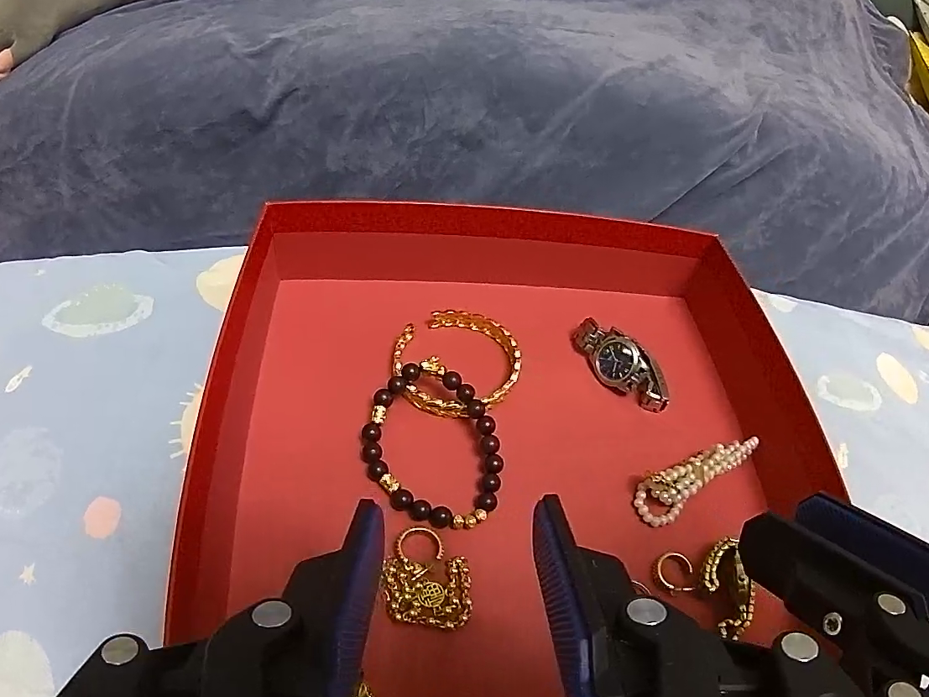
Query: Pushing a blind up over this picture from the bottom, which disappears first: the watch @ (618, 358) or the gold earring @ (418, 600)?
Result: The gold earring.
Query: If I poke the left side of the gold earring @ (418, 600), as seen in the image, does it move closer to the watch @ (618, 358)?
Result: Yes.
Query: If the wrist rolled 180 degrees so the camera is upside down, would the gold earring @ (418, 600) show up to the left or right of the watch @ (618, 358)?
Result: Right.
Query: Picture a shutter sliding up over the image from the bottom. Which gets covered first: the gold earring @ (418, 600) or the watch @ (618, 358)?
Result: The gold earring.
